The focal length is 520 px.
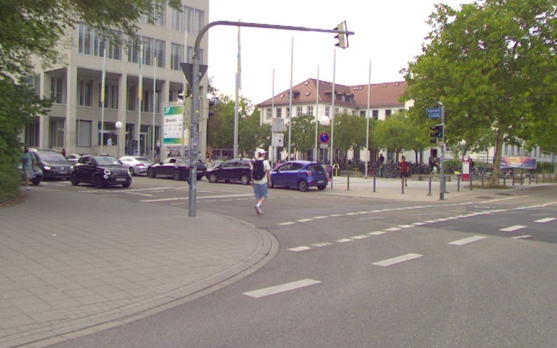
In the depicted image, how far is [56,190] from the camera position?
21.2m

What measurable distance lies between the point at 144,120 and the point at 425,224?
50691 millimetres

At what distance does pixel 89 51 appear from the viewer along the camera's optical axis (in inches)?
1897

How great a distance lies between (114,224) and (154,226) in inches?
34.1

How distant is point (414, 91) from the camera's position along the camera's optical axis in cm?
3007

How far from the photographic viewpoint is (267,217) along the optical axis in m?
14.0

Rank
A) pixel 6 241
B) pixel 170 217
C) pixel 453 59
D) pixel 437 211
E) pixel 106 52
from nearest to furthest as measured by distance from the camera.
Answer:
1. pixel 6 241
2. pixel 170 217
3. pixel 437 211
4. pixel 453 59
5. pixel 106 52

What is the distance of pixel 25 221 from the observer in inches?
417

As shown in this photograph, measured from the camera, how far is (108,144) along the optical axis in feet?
172

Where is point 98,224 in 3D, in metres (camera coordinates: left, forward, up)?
(3.79, 10.76, -1.03)

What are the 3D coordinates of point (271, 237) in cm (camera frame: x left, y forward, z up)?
(16, 1061, -124)

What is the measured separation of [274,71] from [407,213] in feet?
127

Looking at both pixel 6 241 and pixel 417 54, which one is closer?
pixel 6 241

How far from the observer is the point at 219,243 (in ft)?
30.9

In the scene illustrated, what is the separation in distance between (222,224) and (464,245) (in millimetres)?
5357

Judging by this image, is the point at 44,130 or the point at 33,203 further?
the point at 44,130

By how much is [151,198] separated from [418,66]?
56.0 feet

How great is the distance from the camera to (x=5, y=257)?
7118 mm

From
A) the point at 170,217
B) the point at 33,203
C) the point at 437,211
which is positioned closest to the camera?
the point at 170,217

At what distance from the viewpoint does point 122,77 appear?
50.7m

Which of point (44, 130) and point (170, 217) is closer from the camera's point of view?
point (170, 217)

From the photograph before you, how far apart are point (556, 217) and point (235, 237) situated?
31.8 feet

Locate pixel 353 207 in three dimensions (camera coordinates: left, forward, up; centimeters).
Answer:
(-236, 1686, -102)
